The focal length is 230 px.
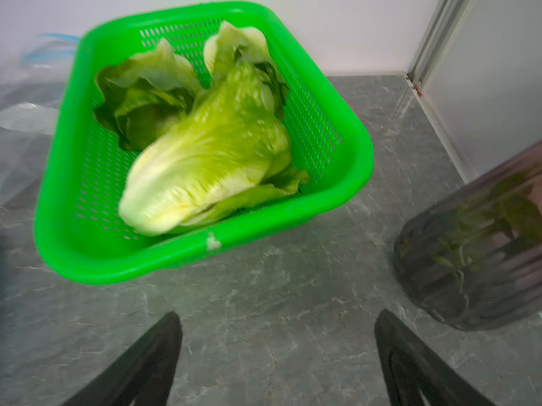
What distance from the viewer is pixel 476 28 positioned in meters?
0.323

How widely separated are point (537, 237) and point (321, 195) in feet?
0.416

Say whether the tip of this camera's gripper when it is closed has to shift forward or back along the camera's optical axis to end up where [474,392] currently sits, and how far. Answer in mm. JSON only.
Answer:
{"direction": "back", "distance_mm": 37}

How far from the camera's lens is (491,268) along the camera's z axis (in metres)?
0.154

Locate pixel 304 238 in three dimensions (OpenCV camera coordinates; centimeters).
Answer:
(3.8, 3.7, 25.8)

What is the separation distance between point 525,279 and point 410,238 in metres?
0.080

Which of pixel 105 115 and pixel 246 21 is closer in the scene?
pixel 105 115

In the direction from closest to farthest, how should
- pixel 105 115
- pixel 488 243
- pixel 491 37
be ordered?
pixel 488 243, pixel 105 115, pixel 491 37

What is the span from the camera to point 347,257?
24.6cm

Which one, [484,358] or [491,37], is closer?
[484,358]

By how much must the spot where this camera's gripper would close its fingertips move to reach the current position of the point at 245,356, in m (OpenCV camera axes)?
(-0.025, 0.077, 0.107)

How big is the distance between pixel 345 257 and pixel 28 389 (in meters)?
0.300

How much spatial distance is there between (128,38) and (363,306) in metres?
0.435

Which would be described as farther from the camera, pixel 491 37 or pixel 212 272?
pixel 491 37

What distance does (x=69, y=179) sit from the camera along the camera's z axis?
0.620 feet

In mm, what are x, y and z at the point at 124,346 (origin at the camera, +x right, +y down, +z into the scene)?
(-130, 120, 210)

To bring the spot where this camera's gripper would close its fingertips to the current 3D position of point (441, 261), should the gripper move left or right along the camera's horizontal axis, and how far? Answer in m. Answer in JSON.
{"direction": "right", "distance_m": 0.135}

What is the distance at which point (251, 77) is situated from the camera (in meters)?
0.172

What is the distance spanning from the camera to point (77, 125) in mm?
219

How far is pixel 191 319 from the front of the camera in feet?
0.721

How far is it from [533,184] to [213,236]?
0.620ft

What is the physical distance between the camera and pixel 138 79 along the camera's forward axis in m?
0.235

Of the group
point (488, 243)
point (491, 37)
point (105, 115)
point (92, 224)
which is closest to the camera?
point (488, 243)

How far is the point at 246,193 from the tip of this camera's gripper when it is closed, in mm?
115

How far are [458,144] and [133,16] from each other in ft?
1.686

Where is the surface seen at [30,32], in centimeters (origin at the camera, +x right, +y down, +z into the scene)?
(-40.8, -26.9, 38.9)

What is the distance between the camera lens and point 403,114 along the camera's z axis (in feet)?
1.205
